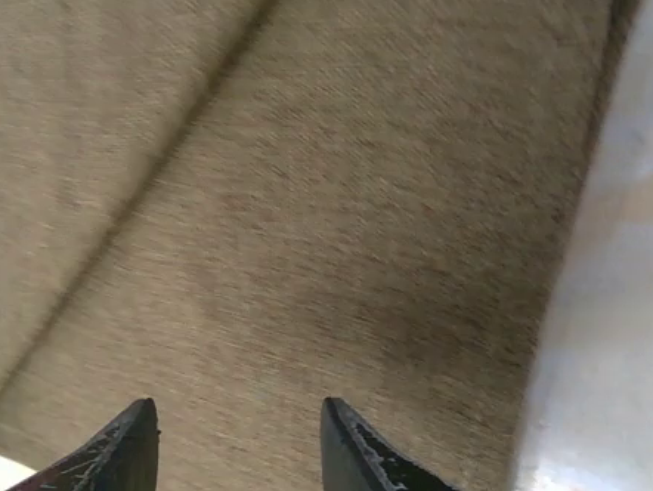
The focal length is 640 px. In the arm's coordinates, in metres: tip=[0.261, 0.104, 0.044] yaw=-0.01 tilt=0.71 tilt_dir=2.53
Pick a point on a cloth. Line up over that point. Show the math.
Cloth: at (222, 169)
Going straight down, the gripper lands at: (303, 357)
Offset right in the picture ≈ -0.024 m
Offset up in the picture ≈ 0.047 m
Picture right, in the arm's axes = (cos(yaw), sin(yaw)) = (cos(-0.01), sin(-0.01)) = (1.000, -0.010)
Picture up, in the arm's axes = (-sin(yaw), cos(yaw)) = (0.010, 1.000)
Move = offset right × picture right + offset up × picture up = -0.024 × (1.000, -0.010) + 0.047 × (0.010, 1.000) = (-0.024, 0.047) m
New position = tip + move = (0.261, 0.104) + (-0.024, 0.047) = (0.237, 0.151) m
Length of the move = √((-0.024)² + 0.047²) = 0.053 m
Lined up before the move (within 0.02 m)? 0.053 ≥ 0.02, so no
